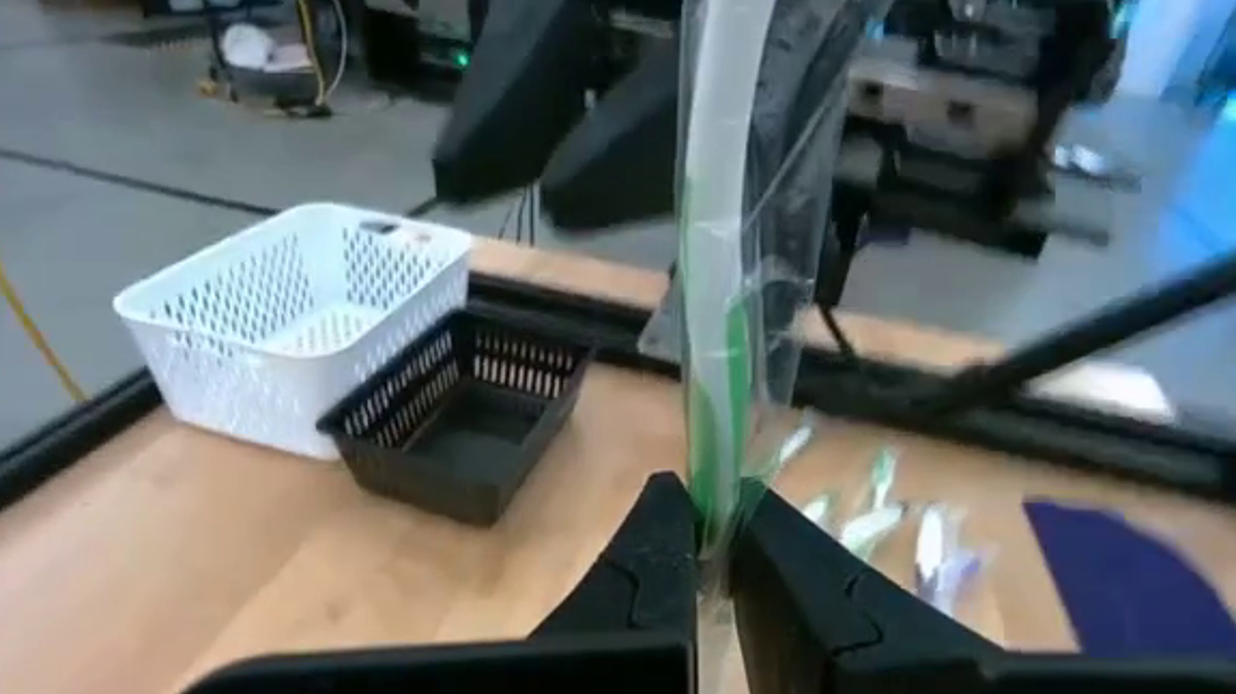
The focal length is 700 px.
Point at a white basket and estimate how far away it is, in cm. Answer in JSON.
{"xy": [278, 316], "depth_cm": 52.2}
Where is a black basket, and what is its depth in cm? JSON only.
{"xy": [443, 428], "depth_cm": 46.2}
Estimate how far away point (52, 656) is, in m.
0.306
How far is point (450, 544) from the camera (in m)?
0.381
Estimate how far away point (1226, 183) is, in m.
3.815
